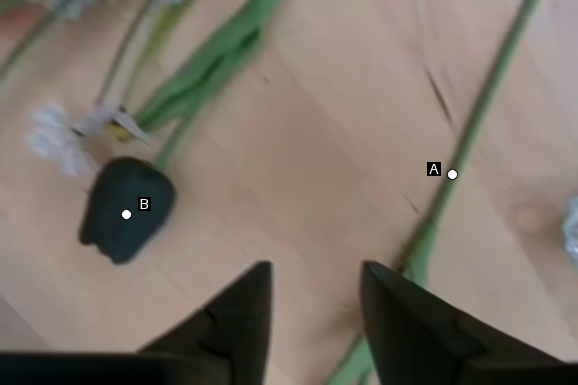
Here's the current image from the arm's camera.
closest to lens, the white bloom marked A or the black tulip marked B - the black tulip
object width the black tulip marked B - 32mm
